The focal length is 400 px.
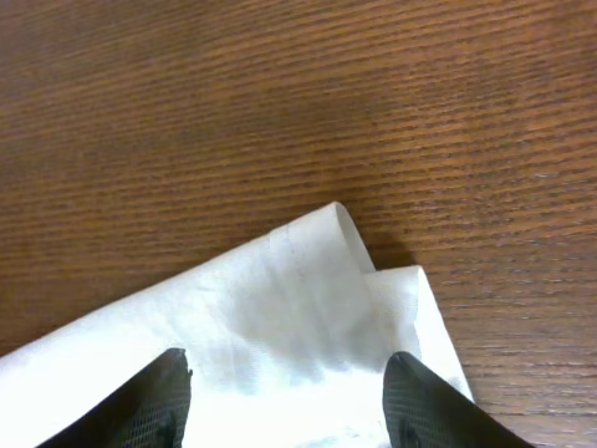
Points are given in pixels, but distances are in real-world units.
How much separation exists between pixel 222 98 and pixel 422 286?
79 millimetres

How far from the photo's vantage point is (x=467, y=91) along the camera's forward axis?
10.8 centimetres

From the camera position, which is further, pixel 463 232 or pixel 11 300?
pixel 11 300

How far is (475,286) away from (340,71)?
70 mm

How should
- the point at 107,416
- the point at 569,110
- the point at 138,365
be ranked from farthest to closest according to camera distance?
the point at 138,365, the point at 569,110, the point at 107,416

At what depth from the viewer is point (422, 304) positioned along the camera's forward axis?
10.6 cm

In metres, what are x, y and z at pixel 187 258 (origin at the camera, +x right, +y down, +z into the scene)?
(-0.034, 0.011, 0.124)

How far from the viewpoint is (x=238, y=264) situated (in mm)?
114

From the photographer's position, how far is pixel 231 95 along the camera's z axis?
0.120 meters

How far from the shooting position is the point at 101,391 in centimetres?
12.9

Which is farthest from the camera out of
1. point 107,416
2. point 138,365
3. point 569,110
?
point 138,365

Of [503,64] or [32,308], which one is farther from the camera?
[32,308]

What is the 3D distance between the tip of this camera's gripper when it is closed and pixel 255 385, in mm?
26

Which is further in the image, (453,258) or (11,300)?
(11,300)

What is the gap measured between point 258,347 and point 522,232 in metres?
0.078

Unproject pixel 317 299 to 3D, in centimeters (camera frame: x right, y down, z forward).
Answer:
(0.5, 2.0, 10.8)

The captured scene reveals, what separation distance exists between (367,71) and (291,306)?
68 millimetres

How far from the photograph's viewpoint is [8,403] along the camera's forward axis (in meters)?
0.138

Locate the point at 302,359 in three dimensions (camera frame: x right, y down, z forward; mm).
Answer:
(1, 37, 112)

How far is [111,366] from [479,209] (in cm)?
12.1

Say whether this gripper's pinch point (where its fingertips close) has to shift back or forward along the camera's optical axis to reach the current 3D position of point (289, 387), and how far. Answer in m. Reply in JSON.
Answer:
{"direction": "forward", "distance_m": 0.020}

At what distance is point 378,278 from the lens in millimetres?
107

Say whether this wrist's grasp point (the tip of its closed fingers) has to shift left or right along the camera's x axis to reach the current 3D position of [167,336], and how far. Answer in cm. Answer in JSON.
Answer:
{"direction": "left", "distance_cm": 3.7}

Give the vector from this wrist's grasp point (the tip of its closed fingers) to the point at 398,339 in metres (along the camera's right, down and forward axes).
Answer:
(0.029, -0.005, 0.011)

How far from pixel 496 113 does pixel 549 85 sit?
1.4cm

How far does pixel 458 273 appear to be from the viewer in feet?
0.359

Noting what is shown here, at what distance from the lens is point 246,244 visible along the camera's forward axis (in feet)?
0.379
